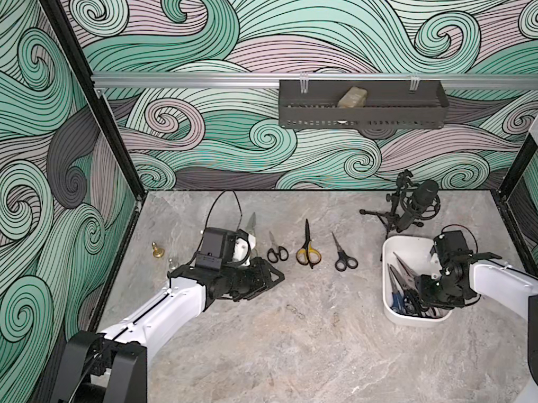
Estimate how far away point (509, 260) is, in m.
1.07
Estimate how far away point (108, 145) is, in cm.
110.1
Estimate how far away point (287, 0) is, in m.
0.85
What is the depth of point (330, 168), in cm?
121.8
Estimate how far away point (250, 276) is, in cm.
78.6
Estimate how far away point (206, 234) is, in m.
0.71
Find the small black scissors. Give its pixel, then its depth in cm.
(275, 253), 108.7 cm
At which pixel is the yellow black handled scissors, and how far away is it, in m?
(307, 253), 1.070 m
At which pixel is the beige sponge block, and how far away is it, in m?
(354, 97), 0.927 m
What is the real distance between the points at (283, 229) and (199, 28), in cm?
56.2
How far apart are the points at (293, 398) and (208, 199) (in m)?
0.66
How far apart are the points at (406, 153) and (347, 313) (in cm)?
53.2
